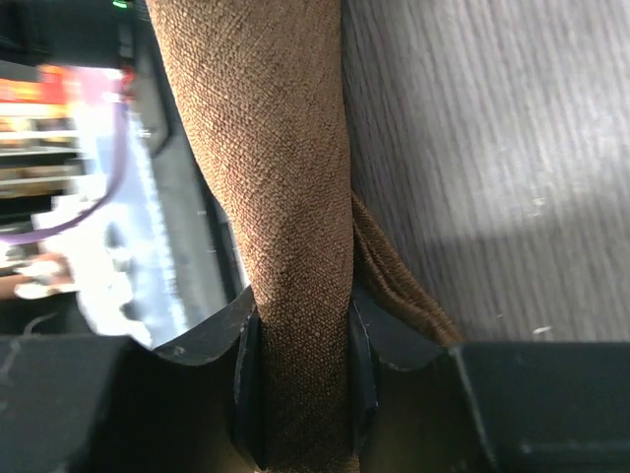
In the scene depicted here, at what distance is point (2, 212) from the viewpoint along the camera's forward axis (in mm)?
2473

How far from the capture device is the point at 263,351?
0.324ft

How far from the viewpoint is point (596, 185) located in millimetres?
78

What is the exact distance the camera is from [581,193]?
0.08 m

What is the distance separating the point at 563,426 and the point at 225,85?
98mm

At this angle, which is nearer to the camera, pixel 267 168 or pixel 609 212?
pixel 609 212

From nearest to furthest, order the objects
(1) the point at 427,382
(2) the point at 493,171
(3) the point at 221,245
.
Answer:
(1) the point at 427,382 < (2) the point at 493,171 < (3) the point at 221,245

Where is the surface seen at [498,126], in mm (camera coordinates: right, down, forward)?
(44, -26, 92)

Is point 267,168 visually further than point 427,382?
Yes

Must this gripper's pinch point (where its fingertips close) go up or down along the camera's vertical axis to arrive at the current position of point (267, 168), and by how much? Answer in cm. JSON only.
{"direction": "up", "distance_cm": 3.5}

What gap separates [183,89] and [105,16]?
0.23 m

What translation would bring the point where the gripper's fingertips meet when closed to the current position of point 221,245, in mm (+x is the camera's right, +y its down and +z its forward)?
(-64, -11, 122)

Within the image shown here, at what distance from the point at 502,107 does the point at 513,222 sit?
2.7 cm

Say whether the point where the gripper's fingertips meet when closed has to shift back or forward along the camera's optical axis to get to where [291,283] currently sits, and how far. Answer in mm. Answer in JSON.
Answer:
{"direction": "back", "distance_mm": 47}

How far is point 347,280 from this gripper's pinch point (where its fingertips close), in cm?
4.0

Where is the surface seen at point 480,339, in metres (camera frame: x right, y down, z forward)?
(0.046, 0.029, 0.107)

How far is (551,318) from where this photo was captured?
0.09m

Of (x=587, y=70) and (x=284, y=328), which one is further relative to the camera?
(x=284, y=328)

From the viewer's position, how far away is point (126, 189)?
1.558ft

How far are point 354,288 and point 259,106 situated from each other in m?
0.06

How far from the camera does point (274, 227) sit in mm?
102

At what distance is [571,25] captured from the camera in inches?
3.00

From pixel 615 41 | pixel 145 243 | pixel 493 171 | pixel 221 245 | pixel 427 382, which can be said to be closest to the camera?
pixel 427 382

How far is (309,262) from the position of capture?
103 millimetres

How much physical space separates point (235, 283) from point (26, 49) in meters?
0.20

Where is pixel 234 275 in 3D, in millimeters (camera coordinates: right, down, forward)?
(-57, 27, 269)

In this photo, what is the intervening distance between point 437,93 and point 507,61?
0.065 feet
